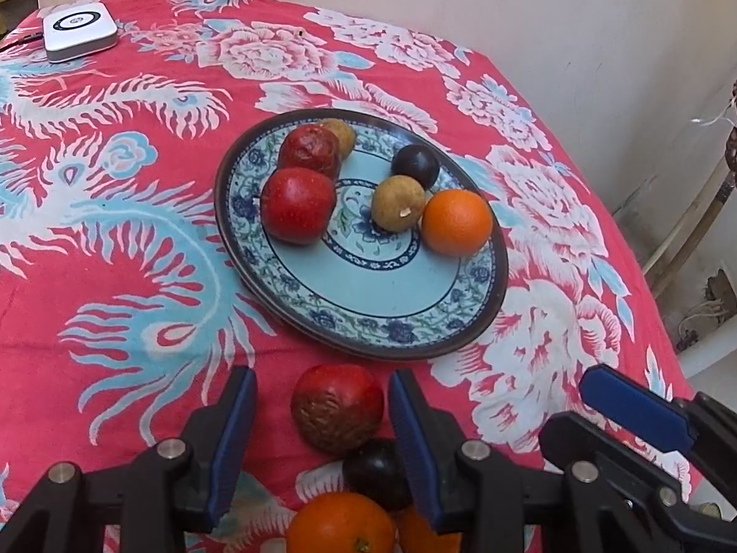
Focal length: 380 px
If the orange at (458, 220) and the dark plum were lined up directly in front of the lens without changing how far each is from it, which would stay fully visible, the dark plum or the orange at (458, 220)?
A) the orange B) the dark plum
B)
Suppose the gripper picks items starting from the bottom of the frame and working up. Which of the dark plum or the orange at (458, 220) does it pick first?
A) the orange B) the dark plum
B)
If crop_x is updated from the mottled red fruit at (339, 406)'s center x to the orange at (458, 220)'s center x, does the crop move toward the left or right?
A) right B) left
A)
If you spun the picture half a turn, which of the dark plum or the orange at (458, 220) would sit lower in the frame?
A) the dark plum B) the orange
B)
Suppose someone insists the orange at (458, 220) is not closer to the camera than the mottled red fruit at (339, 406). Are they wrong or right?
A) wrong B) right
B)
